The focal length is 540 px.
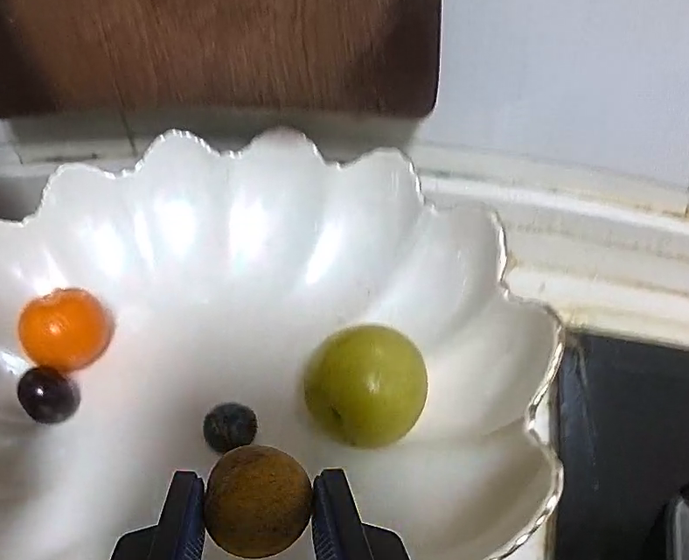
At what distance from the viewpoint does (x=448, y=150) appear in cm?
28.8

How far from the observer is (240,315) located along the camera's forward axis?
10.67 inches

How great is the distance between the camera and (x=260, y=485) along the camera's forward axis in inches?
4.24

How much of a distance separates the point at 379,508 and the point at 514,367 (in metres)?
0.07

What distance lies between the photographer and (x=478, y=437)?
19.0 cm

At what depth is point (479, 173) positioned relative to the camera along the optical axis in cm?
29.3

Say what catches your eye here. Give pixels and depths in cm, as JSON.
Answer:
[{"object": "brown longan", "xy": [257, 502], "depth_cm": 10.5}]

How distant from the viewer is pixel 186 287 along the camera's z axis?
0.920 feet

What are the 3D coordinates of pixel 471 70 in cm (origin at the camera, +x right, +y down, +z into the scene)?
(6.6, -10.5, 25.3)

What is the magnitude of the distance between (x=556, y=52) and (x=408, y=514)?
0.22 metres

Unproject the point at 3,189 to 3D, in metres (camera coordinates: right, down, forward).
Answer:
(-0.249, -0.075, 0.341)

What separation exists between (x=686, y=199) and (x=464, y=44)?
15.5cm

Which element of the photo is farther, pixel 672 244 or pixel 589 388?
pixel 672 244

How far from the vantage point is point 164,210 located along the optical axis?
0.29 m

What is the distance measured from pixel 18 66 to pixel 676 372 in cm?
39.6

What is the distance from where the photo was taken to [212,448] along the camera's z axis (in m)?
0.21

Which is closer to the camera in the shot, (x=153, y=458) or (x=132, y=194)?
(x=153, y=458)

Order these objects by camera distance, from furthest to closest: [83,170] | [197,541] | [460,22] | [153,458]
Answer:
[83,170] > [460,22] > [153,458] > [197,541]
